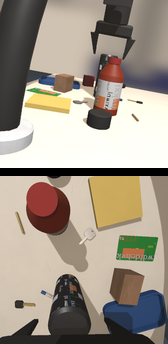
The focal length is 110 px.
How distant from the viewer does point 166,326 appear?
1.120m

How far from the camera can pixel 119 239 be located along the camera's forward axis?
0.850 feet

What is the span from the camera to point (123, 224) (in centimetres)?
25.5

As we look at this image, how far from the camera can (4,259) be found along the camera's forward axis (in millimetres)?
223

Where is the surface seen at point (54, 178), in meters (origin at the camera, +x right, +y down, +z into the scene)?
(-0.058, -0.158, 0.215)

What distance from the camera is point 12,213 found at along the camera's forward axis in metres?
0.211

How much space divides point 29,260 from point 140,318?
31.2cm

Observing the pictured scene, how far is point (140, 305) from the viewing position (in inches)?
11.68

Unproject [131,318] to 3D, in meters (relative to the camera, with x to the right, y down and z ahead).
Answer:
(0.117, 0.149, 0.300)

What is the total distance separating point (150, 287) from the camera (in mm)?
295

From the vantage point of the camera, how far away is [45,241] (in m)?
0.232

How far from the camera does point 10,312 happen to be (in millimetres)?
247

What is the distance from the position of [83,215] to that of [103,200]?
4.7 cm

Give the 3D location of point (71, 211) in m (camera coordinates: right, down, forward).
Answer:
(-0.028, -0.099, 0.231)
